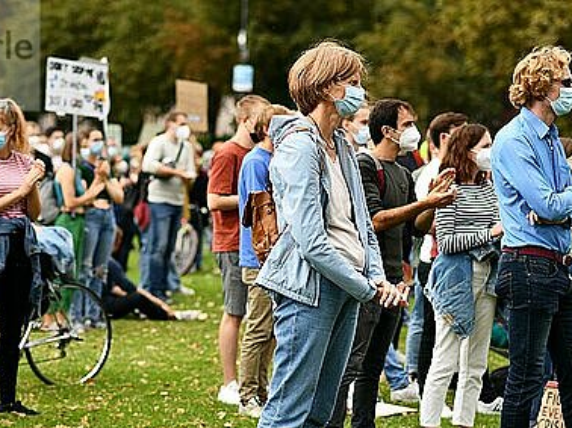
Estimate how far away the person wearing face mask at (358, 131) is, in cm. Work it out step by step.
Opposite edges: (363, 104), (361, 151)
True size ≈ 29.9 cm
Size in pixels = √((363 - 361)² + (151 - 104)²) = 47 px
Focal length ≈ 1610 px
Distance = focal length × true size / size in pixels = 1610 × 29.9 / 47 = 1024.2 cm
